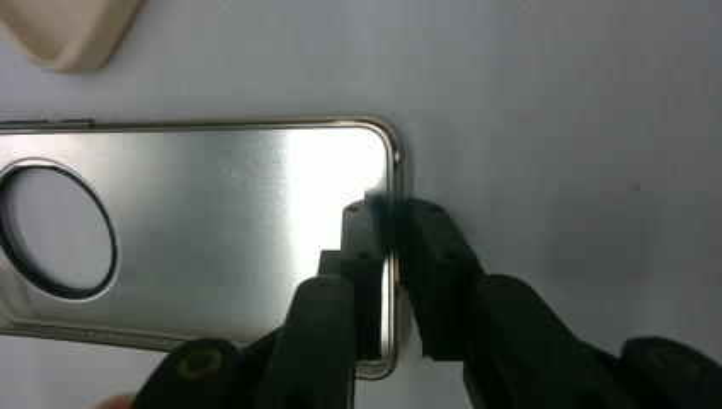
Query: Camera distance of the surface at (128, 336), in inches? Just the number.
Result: 6
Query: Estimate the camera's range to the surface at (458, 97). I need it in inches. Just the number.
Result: 4
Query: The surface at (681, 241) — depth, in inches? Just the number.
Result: 4
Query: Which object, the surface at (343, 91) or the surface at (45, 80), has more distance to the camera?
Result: surface at (45, 80)
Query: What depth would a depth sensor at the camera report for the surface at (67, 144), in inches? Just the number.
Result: 5
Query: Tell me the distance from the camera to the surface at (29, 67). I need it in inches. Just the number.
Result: 5
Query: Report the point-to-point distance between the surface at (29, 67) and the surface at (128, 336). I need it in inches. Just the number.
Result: 4
